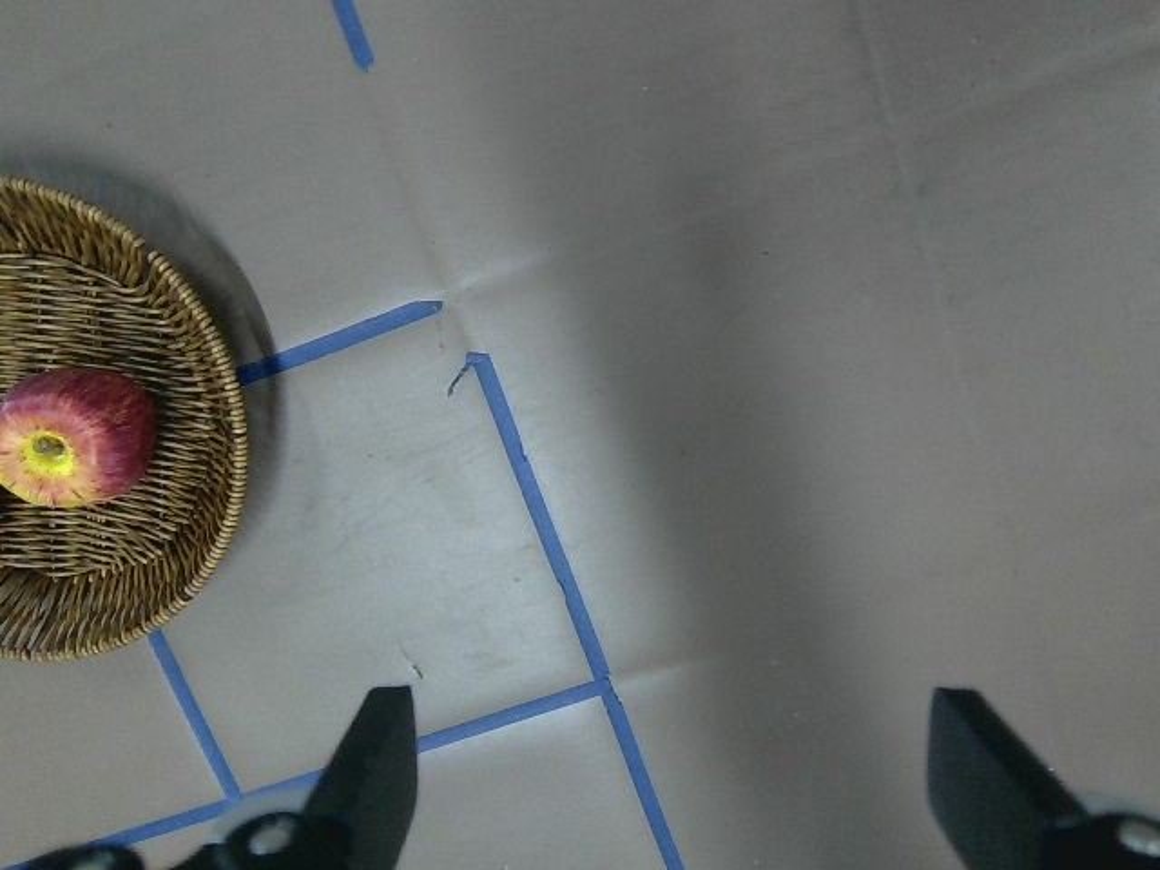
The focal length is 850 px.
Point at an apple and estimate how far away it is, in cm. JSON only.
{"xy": [73, 437], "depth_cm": 39.3}
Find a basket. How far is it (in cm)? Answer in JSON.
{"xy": [182, 546], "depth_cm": 45.7}
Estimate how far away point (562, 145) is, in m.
0.422
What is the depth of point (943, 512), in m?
0.464
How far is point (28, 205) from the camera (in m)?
0.407
